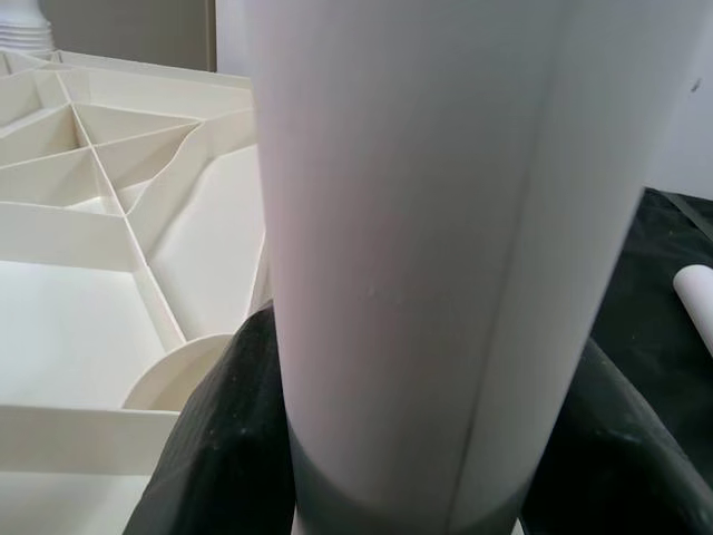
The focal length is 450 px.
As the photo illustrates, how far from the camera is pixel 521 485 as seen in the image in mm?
59

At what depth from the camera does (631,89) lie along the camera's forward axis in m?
0.04

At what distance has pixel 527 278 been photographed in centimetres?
5.1

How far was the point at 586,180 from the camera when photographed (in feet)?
0.15

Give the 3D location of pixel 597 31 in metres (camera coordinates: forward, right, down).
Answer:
(0.040, 0.022, -0.020)

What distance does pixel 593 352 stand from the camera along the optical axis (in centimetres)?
6.6

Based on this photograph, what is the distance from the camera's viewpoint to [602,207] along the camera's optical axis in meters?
0.05

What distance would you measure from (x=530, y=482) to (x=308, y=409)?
0.03 meters

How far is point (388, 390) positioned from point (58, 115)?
1.233ft

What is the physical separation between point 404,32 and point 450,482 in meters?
0.05

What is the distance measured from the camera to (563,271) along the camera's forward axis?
0.171 ft

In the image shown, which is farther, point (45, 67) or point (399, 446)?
point (45, 67)

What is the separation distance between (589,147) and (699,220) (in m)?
0.55

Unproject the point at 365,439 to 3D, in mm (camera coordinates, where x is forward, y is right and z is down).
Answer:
(52, 1, 21)

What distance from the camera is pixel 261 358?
2.54 inches

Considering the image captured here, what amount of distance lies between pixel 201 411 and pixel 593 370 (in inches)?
2.10

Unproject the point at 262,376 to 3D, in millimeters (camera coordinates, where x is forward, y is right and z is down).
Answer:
(61, -13, 16)

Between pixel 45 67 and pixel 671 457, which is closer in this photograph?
pixel 671 457

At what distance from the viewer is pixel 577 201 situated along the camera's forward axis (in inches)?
1.87
